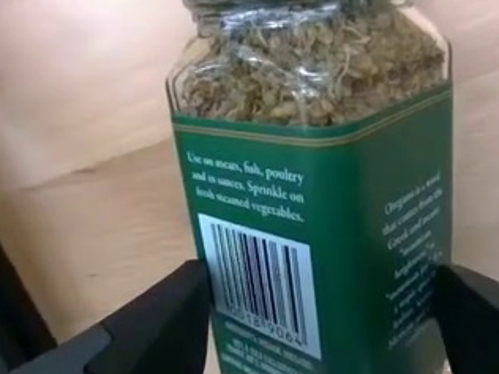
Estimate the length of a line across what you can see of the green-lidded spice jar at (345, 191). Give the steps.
True size: about 5.2 cm
Endpoints: (184, 193), (451, 190)
Apparent size = sqrt((451 - 184)^2 + (193 - 190)^2) = 267 px
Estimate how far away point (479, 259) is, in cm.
12.6
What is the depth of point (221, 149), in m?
0.087
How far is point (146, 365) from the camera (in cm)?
6.6
